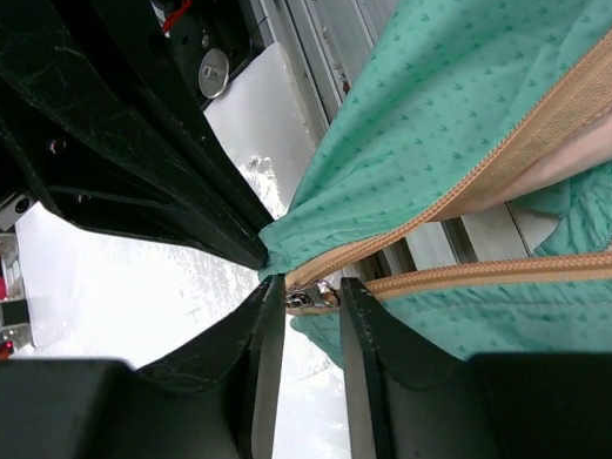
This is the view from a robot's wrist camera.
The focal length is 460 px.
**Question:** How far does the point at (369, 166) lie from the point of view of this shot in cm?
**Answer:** The depth is 16.1 centimetres.

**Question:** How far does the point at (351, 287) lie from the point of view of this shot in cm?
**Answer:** The depth is 13.0 centimetres.

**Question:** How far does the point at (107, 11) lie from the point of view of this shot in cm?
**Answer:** The depth is 12.6 centimetres.

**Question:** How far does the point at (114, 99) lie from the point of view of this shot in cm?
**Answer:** The depth is 13.4 centimetres.

